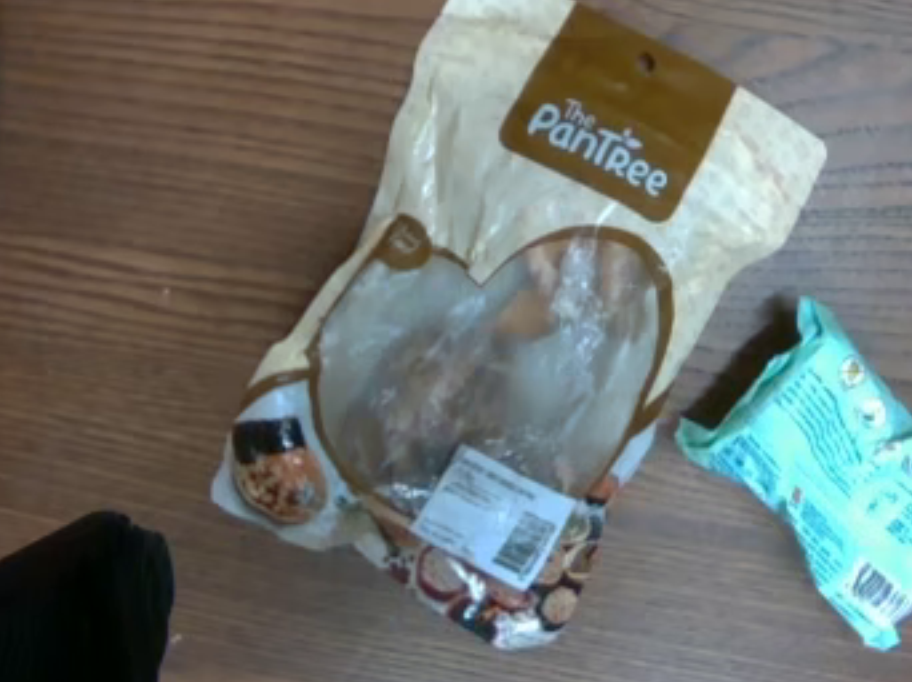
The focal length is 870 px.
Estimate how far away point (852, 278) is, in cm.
33.6
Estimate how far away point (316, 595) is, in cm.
34.6
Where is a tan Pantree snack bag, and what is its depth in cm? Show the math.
Position in the image: (598, 177)
Opposite edges: (387, 568), (654, 43)
Apparent size = √((654 − 387)² + (568 − 43)²) = 589 px
True size ≈ 21.6 cm
Depth = focal length × true size / apparent size = 870 × 21.6 / 589 = 31.9 cm
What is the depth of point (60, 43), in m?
0.344
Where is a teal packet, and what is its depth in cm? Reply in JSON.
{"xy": [894, 510], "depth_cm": 31.0}
